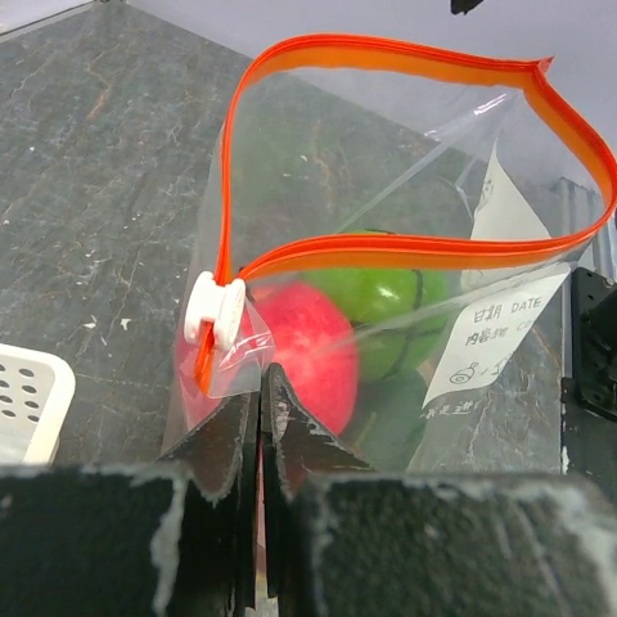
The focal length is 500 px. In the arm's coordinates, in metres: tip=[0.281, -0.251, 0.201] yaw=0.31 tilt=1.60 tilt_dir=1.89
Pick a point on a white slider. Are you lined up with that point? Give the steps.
White slider: at (214, 302)
Where the gripper would land if it went straight down: (202, 554)
Offset right in the image ≈ -0.018 m (measured in the arm's xy plane; from this camera angle, the point appears right of the landing spot)
Offset up in the image ≈ -0.013 m (measured in the arm's xy plane; from this camera angle, the point appears above the landing spot)
Image right, in the arm's axes = (cos(yaw), sin(yaw)) = (cos(0.31), sin(0.31)) = (0.952, 0.305)
Image up, in the arm's axes = (-sin(yaw), cos(yaw)) = (-0.305, 0.952)
Move = offset right · image right + offset up · image up = -0.018 · (0.952, 0.305) + (-0.013) · (-0.305, 0.952) = (-0.013, -0.018) m
New position = tip + move = (0.281, -0.251) + (-0.013, -0.018) = (0.268, -0.269) m
Distance to move = √((-0.013)² + (-0.018)²) = 0.022 m
Lined up (within 0.02 m)? 0.022 ≥ 0.02, so no
